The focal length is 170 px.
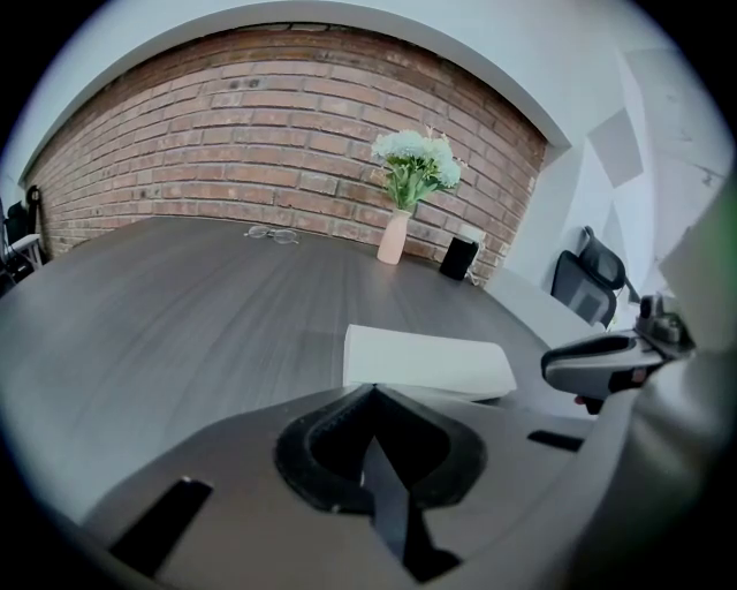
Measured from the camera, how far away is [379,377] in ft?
0.386

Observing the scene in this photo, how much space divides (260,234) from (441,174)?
40.1 centimetres

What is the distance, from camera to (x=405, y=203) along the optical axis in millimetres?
338

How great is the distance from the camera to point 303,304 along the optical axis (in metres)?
0.197

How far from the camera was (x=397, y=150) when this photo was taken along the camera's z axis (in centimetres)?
25.0

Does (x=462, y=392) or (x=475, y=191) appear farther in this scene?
(x=475, y=191)

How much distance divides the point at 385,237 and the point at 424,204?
22.6 centimetres

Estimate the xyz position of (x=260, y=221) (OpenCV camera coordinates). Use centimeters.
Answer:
(-33.8, -22.8, 46.4)

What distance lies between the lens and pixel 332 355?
147mm

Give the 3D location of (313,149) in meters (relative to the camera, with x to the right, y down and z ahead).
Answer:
(-0.157, -0.408, 0.389)

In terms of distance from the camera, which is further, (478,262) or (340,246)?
(478,262)

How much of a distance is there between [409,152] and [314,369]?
349 mm

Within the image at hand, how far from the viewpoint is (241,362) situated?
11.1 cm

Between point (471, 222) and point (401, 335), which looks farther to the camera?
point (471, 222)

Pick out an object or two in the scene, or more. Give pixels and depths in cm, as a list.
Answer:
- case [426, 361]: 13.0 cm

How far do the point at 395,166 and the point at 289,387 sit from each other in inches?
15.05

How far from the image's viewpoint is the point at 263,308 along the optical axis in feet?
0.560

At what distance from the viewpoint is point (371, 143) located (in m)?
0.400
